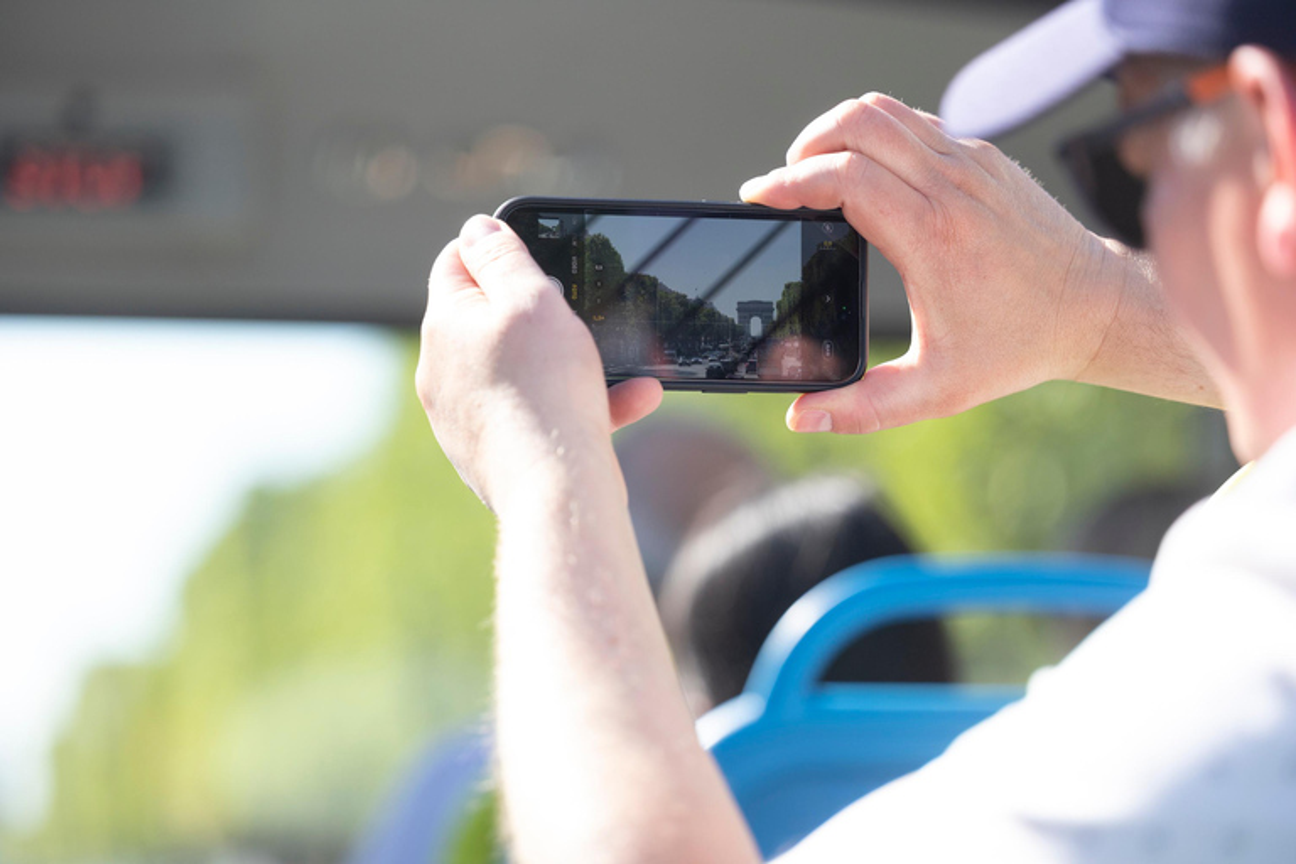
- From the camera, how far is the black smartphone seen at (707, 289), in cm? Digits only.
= 84.2
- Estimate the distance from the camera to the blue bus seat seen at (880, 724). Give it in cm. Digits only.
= 118.7
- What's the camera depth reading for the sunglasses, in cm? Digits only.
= 69.2
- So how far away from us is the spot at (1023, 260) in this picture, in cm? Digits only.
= 85.5
